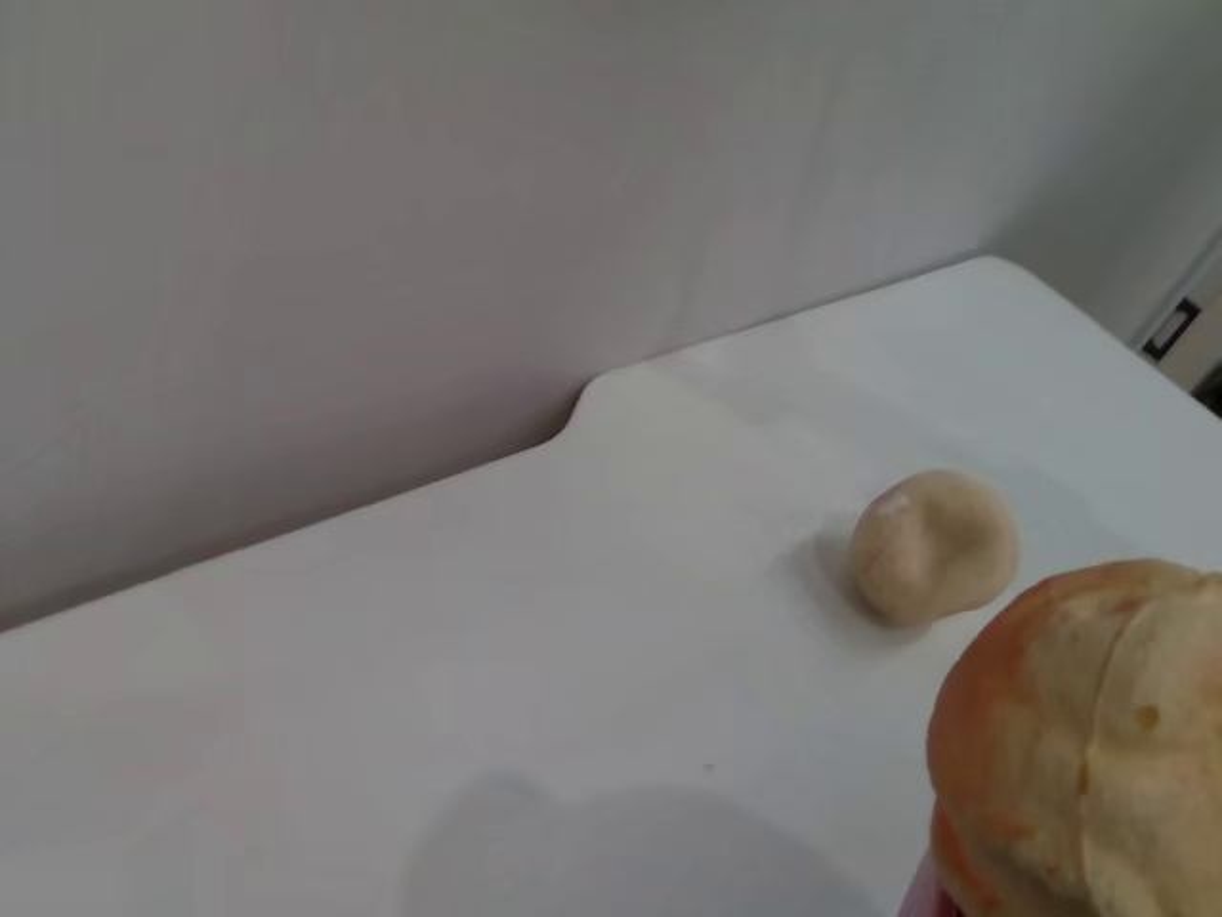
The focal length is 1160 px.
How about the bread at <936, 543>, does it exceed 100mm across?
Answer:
Nope
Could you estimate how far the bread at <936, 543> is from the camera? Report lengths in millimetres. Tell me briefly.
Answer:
431mm.
